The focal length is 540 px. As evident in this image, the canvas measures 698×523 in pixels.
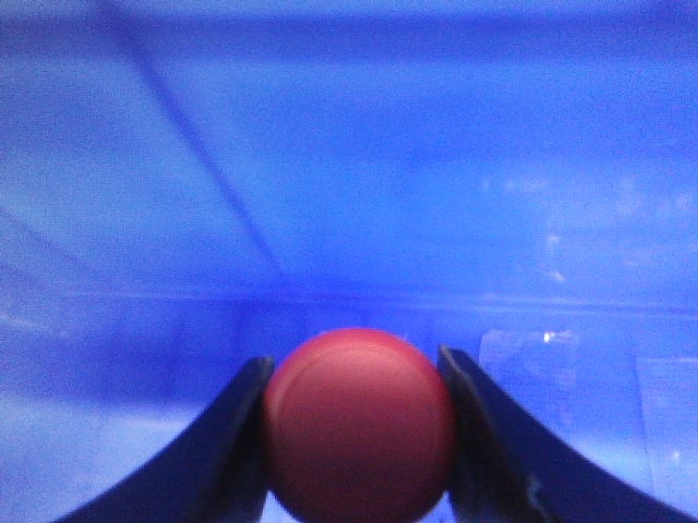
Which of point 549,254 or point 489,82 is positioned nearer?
point 489,82

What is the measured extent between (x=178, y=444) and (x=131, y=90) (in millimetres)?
58

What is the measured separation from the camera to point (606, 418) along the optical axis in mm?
169

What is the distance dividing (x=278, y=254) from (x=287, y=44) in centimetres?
8.9

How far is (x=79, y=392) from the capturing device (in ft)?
0.61

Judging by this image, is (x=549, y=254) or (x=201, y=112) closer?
(x=201, y=112)

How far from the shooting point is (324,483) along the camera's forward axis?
92mm

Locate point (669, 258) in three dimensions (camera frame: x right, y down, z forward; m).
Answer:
(0.083, 0.003, 0.139)

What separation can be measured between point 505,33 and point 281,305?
136 millimetres

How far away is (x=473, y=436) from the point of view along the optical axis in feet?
0.29

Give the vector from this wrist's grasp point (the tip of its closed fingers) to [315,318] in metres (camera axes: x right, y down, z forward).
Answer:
(-0.014, -0.007, 0.072)

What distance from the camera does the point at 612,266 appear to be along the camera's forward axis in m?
0.15

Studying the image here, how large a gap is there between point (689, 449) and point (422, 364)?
117 millimetres

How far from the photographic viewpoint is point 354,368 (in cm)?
9.9

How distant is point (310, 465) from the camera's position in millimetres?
93

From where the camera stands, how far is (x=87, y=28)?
79mm

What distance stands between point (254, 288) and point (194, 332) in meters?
0.03

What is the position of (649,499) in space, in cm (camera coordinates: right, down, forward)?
(3.6, 3.0, 6.4)

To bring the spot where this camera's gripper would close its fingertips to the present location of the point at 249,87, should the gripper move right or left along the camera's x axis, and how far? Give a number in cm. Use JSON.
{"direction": "left", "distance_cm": 1.9}

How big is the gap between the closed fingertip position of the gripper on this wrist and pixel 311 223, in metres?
0.04

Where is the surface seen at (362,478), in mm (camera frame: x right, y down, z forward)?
(3, 39, 92)

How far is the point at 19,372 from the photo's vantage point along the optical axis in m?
0.19

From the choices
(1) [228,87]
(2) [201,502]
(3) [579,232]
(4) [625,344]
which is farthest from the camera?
(4) [625,344]

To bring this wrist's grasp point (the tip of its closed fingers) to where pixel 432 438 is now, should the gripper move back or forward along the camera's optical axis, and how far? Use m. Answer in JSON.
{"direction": "back", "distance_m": 0.022}

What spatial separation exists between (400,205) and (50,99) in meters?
0.07

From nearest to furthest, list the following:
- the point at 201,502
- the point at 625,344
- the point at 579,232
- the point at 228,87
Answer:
1. the point at 201,502
2. the point at 228,87
3. the point at 579,232
4. the point at 625,344
